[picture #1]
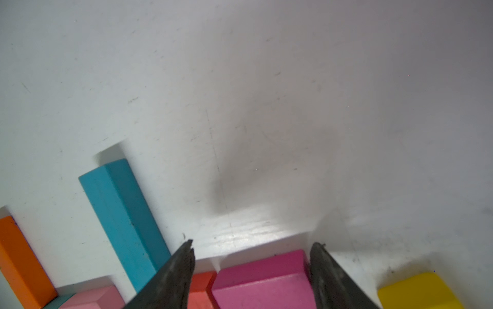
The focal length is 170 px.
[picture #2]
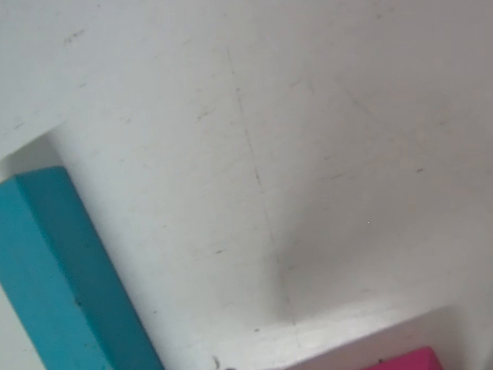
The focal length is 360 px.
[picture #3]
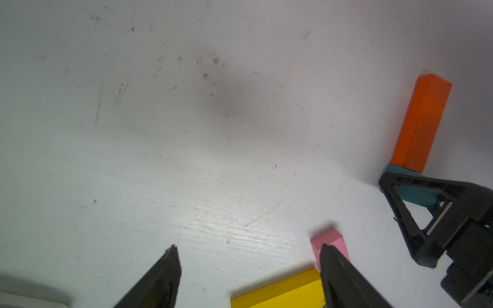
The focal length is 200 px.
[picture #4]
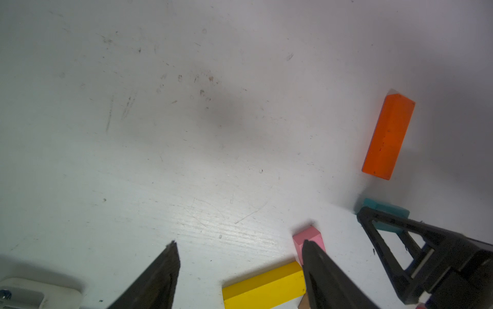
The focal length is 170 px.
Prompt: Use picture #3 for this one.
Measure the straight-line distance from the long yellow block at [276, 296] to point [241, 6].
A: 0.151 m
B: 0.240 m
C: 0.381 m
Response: B

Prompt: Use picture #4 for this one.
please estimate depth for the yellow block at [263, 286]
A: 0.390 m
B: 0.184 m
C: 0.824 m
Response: B

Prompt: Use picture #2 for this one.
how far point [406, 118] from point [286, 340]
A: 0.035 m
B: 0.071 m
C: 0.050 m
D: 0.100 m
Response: B

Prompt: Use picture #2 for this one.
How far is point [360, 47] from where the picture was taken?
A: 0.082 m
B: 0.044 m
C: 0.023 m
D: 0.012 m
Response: A

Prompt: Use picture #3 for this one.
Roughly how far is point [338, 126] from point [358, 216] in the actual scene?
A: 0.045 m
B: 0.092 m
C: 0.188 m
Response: B

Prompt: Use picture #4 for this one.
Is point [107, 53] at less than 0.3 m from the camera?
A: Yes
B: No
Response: A

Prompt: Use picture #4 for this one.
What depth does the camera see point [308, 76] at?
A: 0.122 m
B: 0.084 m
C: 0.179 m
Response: C

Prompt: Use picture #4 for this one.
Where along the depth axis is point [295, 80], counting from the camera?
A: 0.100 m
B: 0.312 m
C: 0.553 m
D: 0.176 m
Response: D

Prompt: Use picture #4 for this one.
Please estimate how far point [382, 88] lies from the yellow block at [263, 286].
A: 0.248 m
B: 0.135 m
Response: A

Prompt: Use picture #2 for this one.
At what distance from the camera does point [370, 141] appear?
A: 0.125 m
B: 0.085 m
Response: B

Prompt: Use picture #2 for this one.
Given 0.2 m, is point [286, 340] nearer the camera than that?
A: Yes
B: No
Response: A

